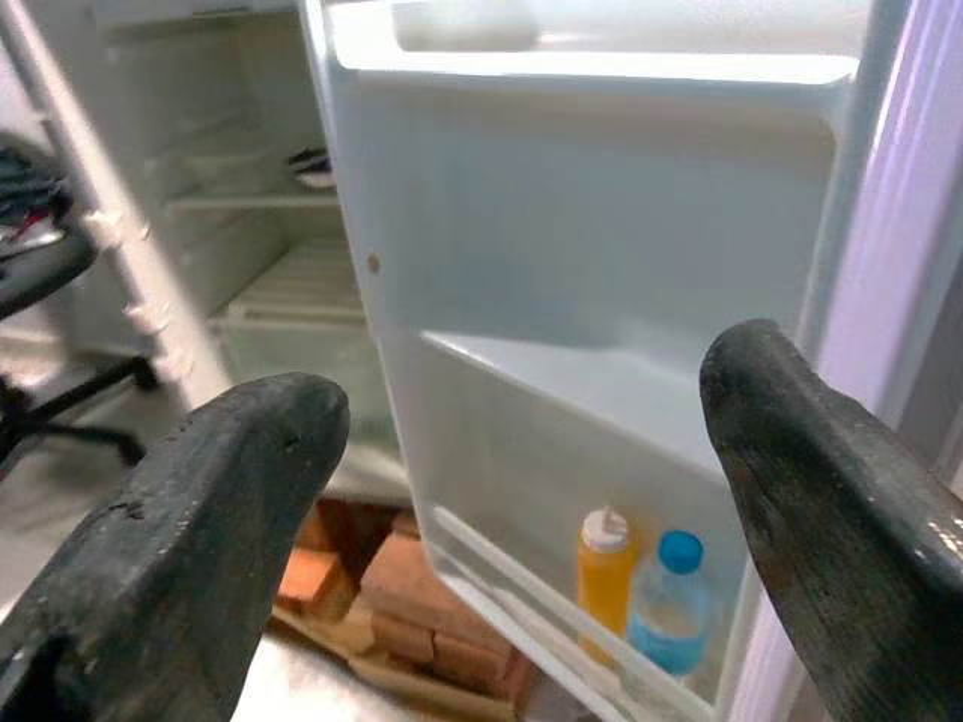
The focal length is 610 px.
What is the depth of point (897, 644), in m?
0.06
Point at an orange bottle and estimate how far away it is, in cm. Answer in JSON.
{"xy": [607, 549], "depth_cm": 49.5}
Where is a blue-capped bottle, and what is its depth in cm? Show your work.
Location: (670, 609)
Edge pixels: (632, 598), (710, 606)
Apparent size = sqrt((710 - 632)**2 + (606 - 598)**2) = 78 px
Physical size ~ 6.1 cm
Distance = focal length * physical size / apparent size = 610 * 6.1 / 78 = 47.7 cm
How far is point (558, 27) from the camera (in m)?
0.31
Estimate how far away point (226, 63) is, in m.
0.88
